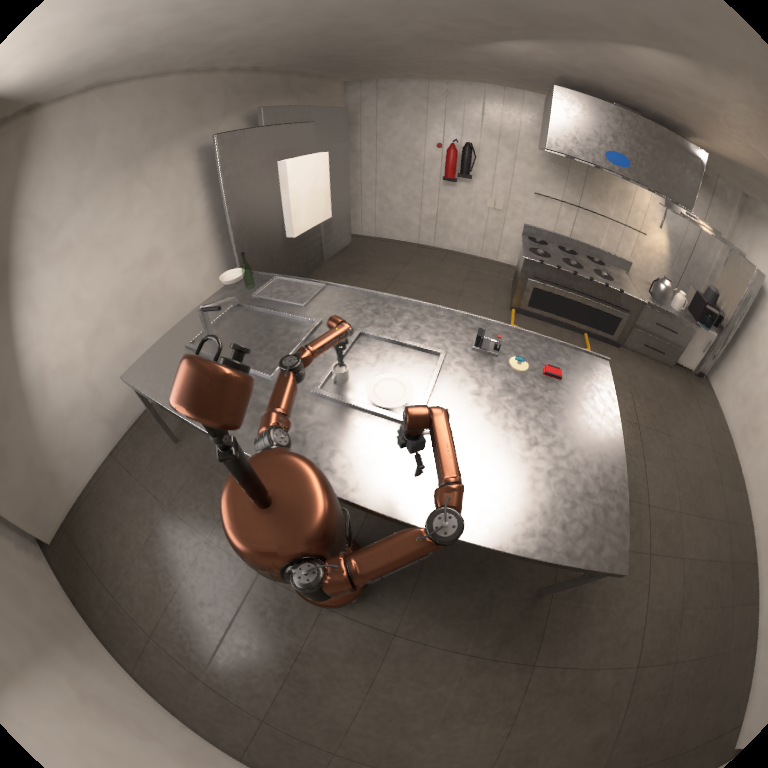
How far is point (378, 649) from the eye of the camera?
142.9 centimetres

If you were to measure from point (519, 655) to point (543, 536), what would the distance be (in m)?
1.141

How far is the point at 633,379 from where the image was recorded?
10.152 ft

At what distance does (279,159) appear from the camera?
290.0 centimetres

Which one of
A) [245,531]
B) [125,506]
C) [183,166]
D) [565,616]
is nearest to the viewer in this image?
[245,531]

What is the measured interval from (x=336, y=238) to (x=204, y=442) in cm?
400.7

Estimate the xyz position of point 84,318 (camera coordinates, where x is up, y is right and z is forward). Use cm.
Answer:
(56.5, -258.2, 172.6)

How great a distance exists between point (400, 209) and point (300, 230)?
3.255 metres

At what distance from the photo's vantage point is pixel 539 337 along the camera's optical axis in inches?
82.19

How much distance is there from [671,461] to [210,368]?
12.983ft

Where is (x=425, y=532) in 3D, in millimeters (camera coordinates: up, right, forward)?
(-375, 105, 714)

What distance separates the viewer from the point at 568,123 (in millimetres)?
2034

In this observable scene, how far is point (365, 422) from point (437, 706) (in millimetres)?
1887

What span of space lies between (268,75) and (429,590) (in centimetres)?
553.3

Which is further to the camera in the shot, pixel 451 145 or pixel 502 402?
pixel 451 145

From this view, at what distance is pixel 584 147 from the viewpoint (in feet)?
7.036

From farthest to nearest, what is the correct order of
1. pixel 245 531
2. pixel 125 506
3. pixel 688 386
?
pixel 688 386 → pixel 125 506 → pixel 245 531

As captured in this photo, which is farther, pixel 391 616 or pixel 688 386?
pixel 688 386

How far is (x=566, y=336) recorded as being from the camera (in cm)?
361.4

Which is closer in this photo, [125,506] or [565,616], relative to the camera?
[565,616]

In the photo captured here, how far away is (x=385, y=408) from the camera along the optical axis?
1621 mm

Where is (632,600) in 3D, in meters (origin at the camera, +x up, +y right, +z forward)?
(-1.703, 1.954, 1.431)

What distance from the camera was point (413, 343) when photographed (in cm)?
193.4
